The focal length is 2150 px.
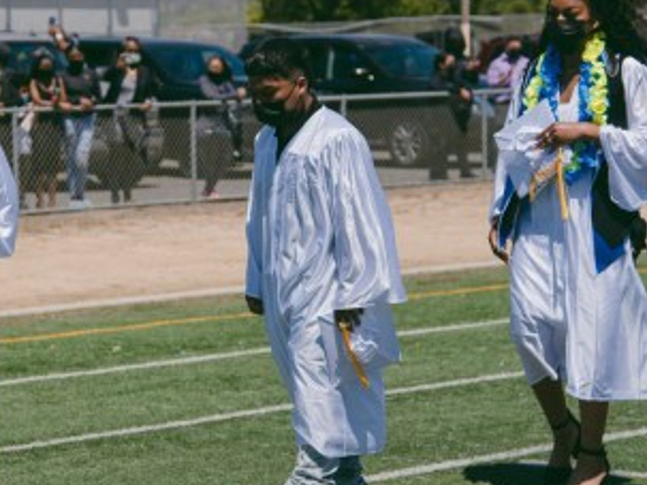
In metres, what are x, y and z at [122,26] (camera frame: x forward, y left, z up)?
(47.74, 4.47, 4.82)

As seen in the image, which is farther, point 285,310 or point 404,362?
point 404,362

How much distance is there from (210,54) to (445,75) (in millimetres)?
3235

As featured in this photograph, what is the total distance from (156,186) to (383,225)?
16428mm

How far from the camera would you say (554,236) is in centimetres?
916

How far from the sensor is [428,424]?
11.2 metres

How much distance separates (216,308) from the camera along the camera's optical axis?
17.1 m

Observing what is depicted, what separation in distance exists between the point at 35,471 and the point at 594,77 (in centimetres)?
315

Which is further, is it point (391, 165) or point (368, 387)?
point (391, 165)

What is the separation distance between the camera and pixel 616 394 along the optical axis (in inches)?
356

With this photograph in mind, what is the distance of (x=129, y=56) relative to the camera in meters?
26.7

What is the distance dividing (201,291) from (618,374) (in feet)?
30.8

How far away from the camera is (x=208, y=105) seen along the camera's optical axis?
24540mm

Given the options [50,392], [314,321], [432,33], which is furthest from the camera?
[432,33]

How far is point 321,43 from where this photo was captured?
30.6 meters

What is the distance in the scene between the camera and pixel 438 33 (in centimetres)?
4592

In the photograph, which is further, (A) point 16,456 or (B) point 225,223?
(B) point 225,223

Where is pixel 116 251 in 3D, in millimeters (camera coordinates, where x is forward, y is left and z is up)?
(21179, 2043, -87)

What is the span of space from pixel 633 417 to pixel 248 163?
14.8 meters

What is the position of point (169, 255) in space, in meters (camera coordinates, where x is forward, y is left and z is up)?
(20.90, 1.49, -0.13)

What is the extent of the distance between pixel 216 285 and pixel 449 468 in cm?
886

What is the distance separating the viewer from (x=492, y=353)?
14094 millimetres

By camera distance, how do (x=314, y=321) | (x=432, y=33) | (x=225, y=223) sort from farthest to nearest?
1. (x=432, y=33)
2. (x=225, y=223)
3. (x=314, y=321)
